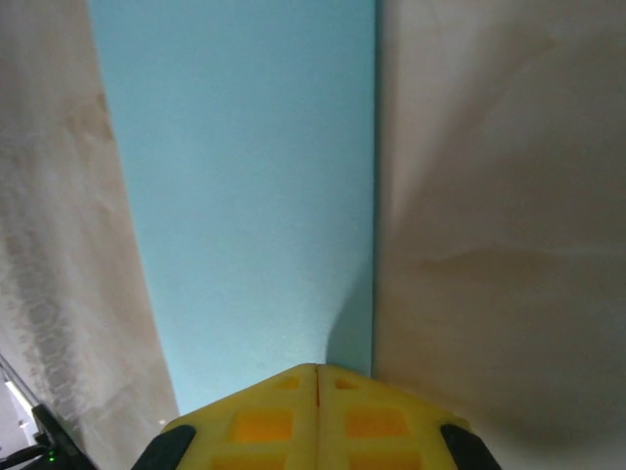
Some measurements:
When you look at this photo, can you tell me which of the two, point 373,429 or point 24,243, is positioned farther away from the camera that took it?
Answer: point 24,243
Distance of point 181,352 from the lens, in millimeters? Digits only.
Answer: 150
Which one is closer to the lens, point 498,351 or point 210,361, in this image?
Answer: point 498,351
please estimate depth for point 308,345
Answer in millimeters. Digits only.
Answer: 97
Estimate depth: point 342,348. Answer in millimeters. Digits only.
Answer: 90
